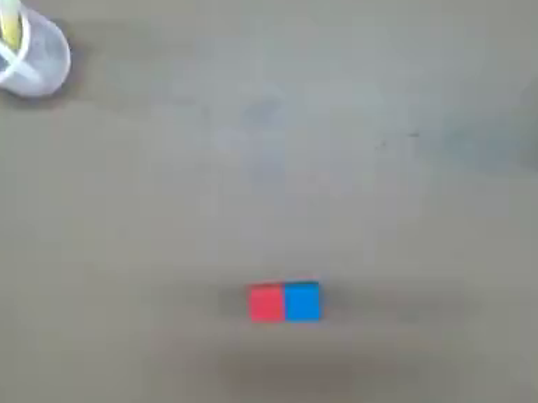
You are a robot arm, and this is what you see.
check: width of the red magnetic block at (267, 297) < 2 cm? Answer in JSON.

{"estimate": false}

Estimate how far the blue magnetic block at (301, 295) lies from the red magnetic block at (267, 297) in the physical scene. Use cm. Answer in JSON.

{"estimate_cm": 3.4}

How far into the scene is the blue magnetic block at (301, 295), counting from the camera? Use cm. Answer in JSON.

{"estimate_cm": 54.2}

